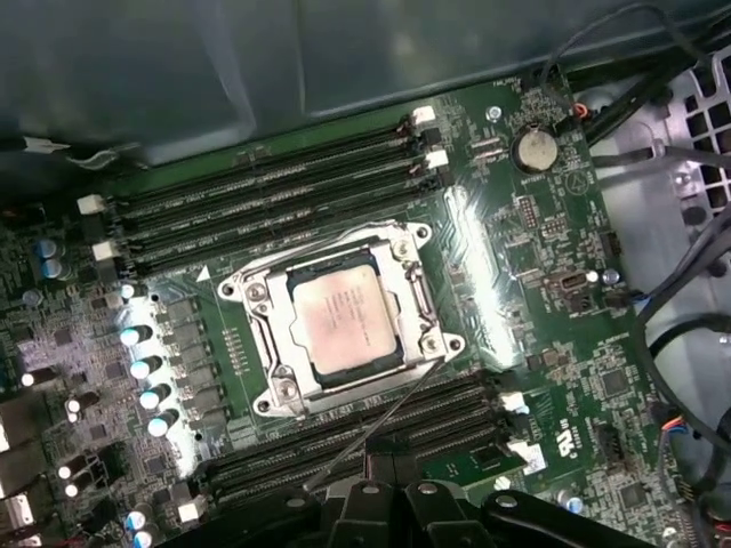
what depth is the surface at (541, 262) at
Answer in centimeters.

22.4

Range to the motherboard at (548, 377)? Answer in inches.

8.8

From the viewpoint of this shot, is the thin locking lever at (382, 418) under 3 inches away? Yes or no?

No.

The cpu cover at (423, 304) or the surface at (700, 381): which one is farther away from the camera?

surface at (700, 381)

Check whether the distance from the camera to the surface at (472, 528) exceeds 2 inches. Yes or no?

Yes.

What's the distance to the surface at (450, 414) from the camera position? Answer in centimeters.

21.4

